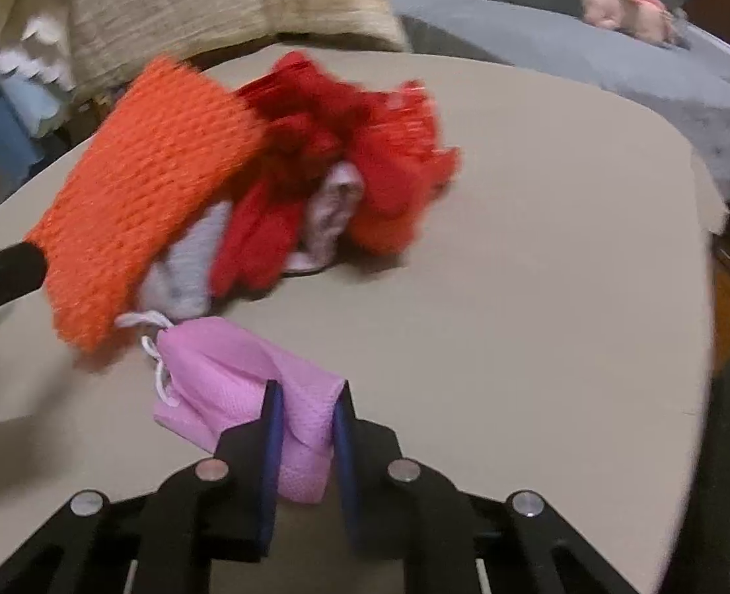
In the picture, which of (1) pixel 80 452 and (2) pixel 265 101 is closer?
(1) pixel 80 452

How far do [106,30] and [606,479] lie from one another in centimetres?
63.1

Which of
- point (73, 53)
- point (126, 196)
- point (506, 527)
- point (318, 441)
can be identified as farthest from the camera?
point (73, 53)

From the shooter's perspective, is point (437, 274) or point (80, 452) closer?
point (80, 452)

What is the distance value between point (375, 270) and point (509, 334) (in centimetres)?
6.9

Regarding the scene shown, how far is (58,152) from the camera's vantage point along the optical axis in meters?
0.398

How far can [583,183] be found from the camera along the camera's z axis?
230mm

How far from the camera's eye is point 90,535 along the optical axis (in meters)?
0.050

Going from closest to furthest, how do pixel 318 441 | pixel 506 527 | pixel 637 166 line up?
pixel 506 527 < pixel 318 441 < pixel 637 166

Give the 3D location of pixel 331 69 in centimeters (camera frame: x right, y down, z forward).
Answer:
(-2.9, -24.4, 38.5)

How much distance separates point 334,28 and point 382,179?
15.08 inches

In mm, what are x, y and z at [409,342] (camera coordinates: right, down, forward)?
(18, 19, 164)

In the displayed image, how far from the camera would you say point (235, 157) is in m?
0.173

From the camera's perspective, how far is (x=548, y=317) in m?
0.168

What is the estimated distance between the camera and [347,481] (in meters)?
0.080

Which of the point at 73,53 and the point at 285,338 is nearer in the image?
the point at 285,338

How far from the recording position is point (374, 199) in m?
0.153

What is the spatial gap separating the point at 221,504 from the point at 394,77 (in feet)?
1.277

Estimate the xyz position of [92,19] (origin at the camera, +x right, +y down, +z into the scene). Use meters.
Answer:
(-0.331, -0.362, 0.338)

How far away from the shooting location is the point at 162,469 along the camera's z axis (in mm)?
130

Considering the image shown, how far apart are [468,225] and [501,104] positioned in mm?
170

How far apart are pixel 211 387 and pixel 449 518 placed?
0.097 m

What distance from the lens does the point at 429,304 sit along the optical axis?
0.578 ft
